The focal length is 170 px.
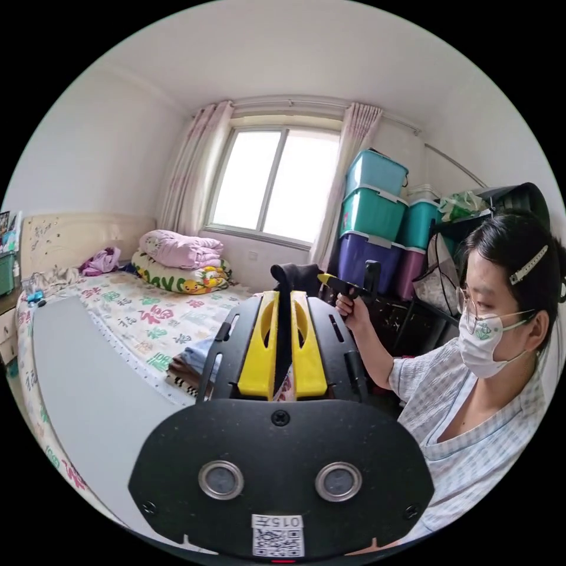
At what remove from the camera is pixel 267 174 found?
6.024 feet

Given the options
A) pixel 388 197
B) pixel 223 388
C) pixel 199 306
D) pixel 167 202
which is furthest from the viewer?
pixel 167 202

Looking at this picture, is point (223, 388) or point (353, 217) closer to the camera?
point (223, 388)

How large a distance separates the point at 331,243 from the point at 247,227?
1.173 meters

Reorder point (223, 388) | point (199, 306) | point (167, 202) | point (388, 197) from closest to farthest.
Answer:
point (223, 388) → point (388, 197) → point (199, 306) → point (167, 202)

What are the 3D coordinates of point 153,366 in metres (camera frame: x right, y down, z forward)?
(-0.554, 0.325, 0.513)

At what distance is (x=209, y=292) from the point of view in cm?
150.5

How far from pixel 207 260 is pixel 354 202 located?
1.384 metres

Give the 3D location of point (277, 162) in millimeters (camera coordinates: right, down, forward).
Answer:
(-100, -1619, 1756)

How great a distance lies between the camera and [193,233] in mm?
1869

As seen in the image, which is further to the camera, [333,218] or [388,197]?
[333,218]

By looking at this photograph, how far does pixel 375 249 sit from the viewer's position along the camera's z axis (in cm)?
100.9

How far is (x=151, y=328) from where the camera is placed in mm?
736

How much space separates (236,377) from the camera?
0.211 feet

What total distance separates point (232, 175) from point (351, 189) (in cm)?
168.3

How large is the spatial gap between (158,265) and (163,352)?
1.169 meters

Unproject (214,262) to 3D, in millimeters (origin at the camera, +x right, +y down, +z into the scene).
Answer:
(-722, -264, 1567)

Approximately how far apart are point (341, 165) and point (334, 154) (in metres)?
0.508

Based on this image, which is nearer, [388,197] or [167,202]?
[388,197]

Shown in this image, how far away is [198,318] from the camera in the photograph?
3.281 ft

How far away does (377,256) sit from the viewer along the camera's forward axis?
1.018 m

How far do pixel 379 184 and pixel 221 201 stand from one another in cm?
201.9

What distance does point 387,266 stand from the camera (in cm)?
103.0
